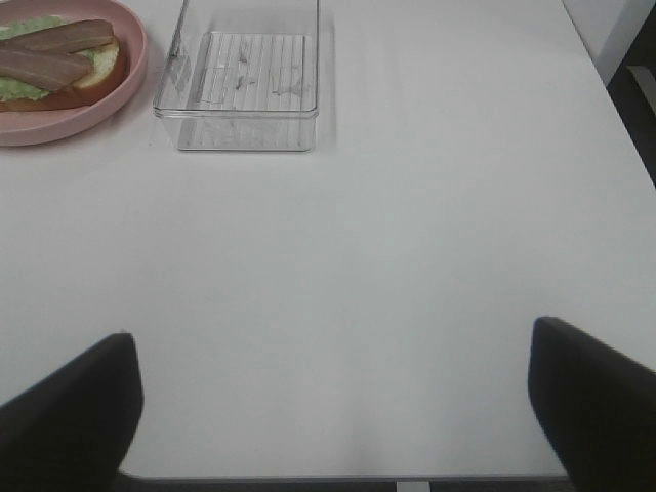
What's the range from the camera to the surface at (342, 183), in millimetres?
428 mm
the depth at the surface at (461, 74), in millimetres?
511 mm
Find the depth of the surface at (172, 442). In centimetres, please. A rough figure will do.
31 cm
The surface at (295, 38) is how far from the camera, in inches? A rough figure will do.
21 in
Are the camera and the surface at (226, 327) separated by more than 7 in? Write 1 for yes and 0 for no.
1
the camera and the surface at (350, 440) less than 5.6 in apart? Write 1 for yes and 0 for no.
0
